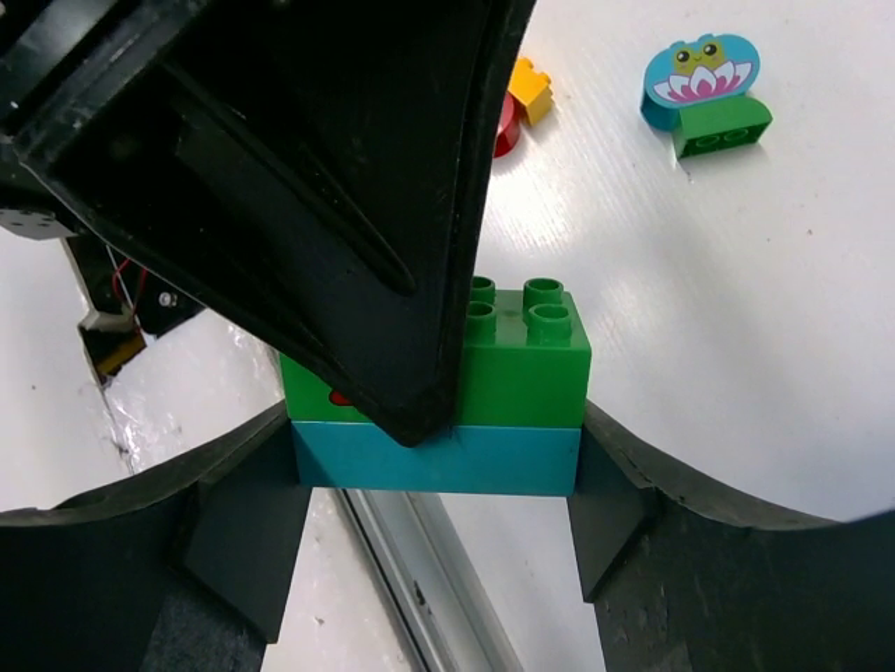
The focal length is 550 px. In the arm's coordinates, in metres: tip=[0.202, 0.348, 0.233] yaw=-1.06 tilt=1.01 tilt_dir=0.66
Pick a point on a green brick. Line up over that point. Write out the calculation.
Green brick: pixel (729, 122)
Spot straight below the gripper: (438, 402)
Offset right in the picture ~ 0.122 m
Offset up in the picture ~ 0.158 m
Picture right, in the arm's axes = (cos(yaw), sin(yaw)) = (cos(-1.06), sin(-1.06)) = (0.489, -0.872)
Picture up, in the arm's axes = (-sin(yaw), cos(yaw)) = (0.872, 0.489)
Move = offset right * picture right + offset up * picture up = 0.122 * (0.489, -0.872) + 0.158 * (0.872, 0.489) = (0.197, -0.029) m
Target = tip + move = (0.202, 0.348) + (0.197, -0.029) = (0.399, 0.319) m
Distance to move = sqrt(0.197**2 + (-0.029)**2) = 0.199 m
Lined up already (within 0.02 m)? 0.199 >= 0.02, so no
